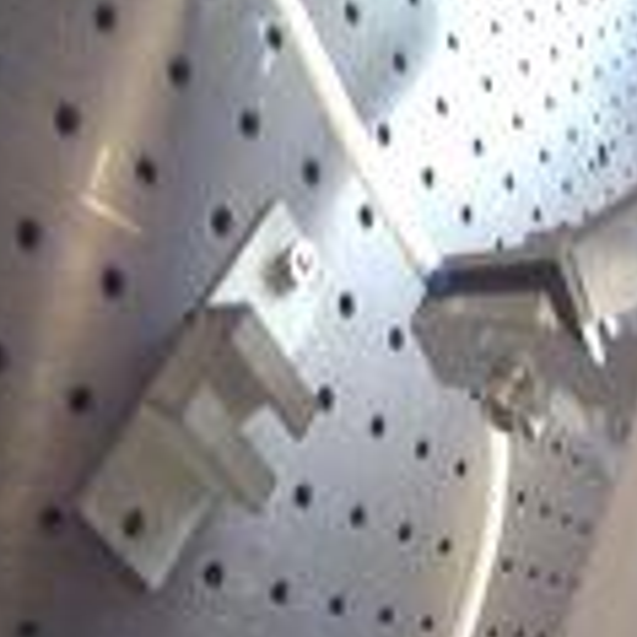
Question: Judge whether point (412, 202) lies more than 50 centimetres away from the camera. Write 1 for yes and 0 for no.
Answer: 0

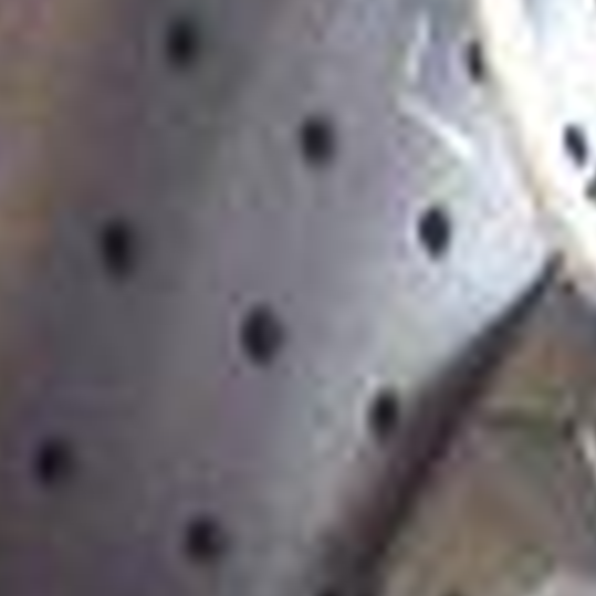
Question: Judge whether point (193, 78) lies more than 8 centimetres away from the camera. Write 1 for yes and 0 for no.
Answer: 1

